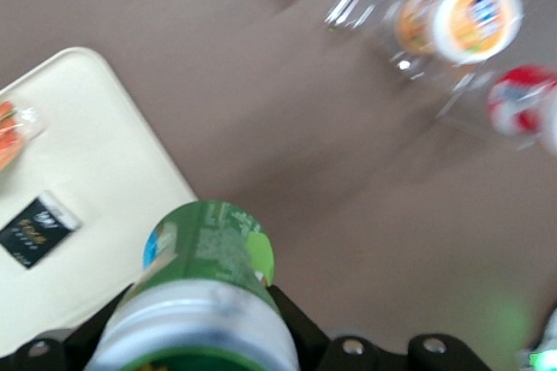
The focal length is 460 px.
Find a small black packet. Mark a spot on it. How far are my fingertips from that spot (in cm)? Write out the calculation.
Where the fingertips would meet: pixel (207, 296), depth ≈ 15.5 cm
Small black packet: pixel (33, 233), depth ≈ 49.3 cm
Ahead = object depth - fingertip depth = 49.3 - 15.5 = 33.8 cm
Right of the fingertips ≈ -20.8 cm
Down from the fingertips ≈ 4.9 cm
Straight-line distance = √(ahead² + right² + down²) = √(33.8² + (-20.8)² + 4.9²) = 40.0 cm
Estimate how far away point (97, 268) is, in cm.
53.2
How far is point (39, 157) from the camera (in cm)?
50.4
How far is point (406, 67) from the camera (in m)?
0.492
